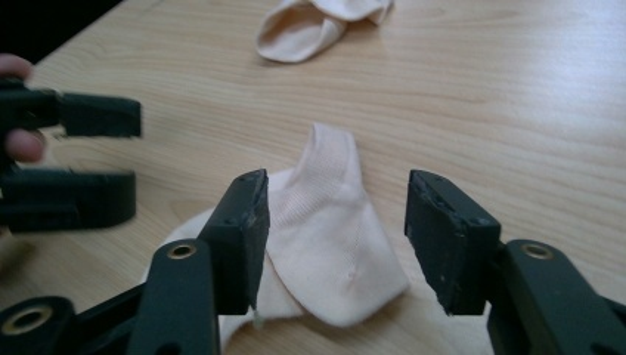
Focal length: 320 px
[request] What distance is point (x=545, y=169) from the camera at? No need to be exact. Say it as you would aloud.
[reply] Fifteen centimetres.
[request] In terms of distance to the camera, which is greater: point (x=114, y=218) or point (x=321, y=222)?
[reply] Point (x=321, y=222).
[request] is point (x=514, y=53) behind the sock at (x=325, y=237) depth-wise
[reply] Yes.
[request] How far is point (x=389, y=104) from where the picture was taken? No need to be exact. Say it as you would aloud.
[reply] Twenty centimetres.
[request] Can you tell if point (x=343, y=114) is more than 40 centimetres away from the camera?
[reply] No.
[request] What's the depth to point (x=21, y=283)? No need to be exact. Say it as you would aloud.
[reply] Nineteen centimetres.
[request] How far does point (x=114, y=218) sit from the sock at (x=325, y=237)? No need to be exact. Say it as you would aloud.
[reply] Nine centimetres.
